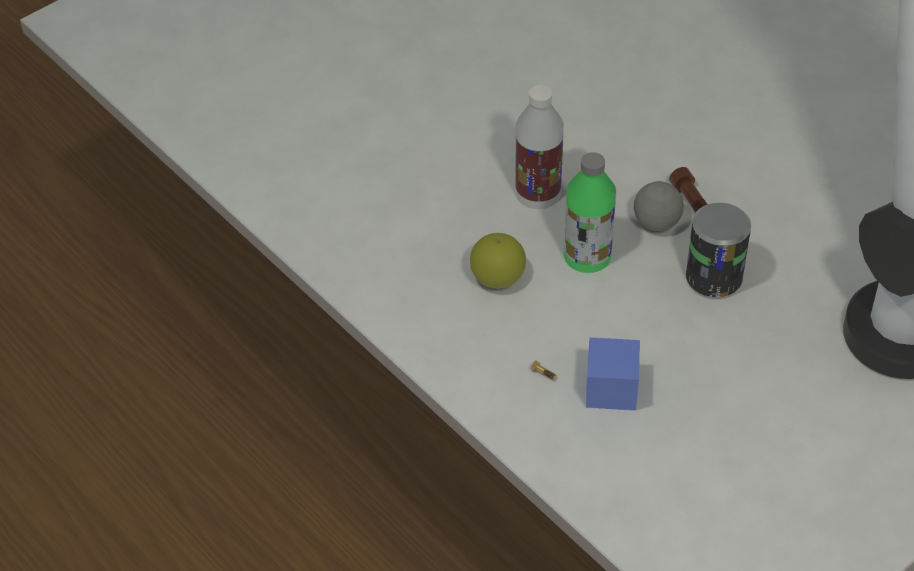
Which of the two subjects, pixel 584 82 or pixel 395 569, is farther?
pixel 395 569

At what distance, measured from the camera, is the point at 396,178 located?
239.7cm

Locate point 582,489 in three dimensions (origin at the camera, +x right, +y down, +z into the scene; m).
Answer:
(0.149, 0.244, 2.051)

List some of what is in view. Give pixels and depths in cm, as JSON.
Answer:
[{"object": "can", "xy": [717, 250], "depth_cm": 217.0}, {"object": "ball", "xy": [658, 205], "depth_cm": 227.4}]

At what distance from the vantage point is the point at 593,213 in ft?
7.18

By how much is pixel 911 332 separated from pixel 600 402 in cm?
39.3

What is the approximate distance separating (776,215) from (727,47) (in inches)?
13.63

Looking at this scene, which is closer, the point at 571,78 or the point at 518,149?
the point at 518,149

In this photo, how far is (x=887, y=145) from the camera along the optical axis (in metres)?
2.42

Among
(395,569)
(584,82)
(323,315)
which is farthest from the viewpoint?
(323,315)

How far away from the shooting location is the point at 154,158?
3.34 meters

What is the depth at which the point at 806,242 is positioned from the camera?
2305 millimetres

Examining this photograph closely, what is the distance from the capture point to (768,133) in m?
2.44

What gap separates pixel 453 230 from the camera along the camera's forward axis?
2.33m

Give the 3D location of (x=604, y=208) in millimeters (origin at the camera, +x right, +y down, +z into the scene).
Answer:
(187, -98, 2188)

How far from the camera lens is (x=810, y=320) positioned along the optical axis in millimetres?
2216

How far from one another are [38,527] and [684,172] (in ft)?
3.98

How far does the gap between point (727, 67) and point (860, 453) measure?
0.70 metres
